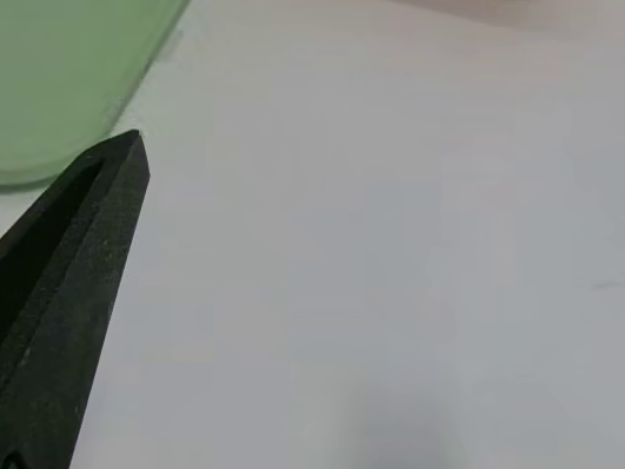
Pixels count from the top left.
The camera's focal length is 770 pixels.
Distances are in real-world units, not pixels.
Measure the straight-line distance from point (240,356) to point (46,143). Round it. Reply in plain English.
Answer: Straight line: 12 centimetres.
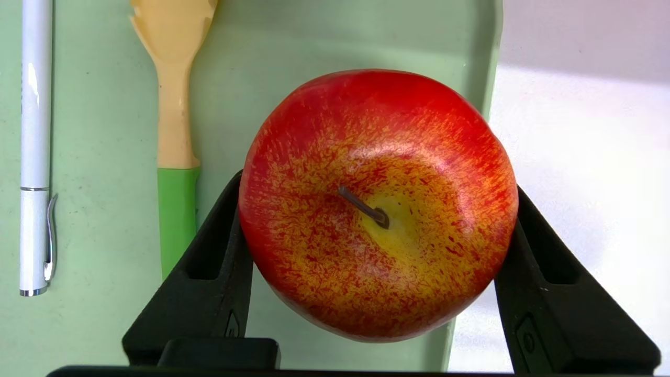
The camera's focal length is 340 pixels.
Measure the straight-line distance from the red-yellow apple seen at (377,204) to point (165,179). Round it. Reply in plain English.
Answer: Straight line: 10 centimetres.
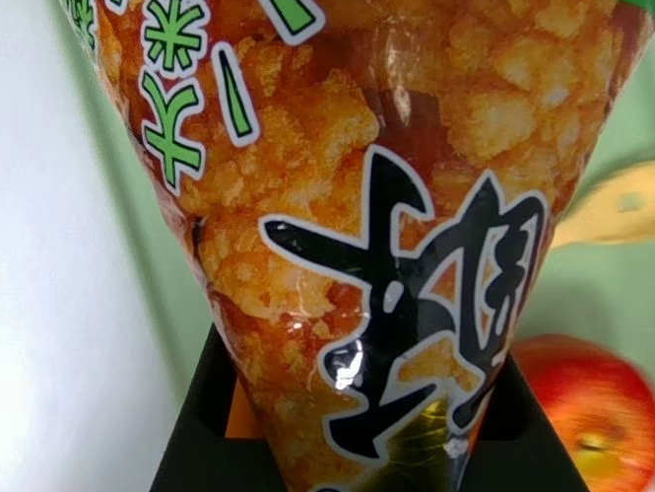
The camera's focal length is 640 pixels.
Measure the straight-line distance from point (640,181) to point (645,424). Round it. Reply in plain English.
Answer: Straight line: 13 centimetres.
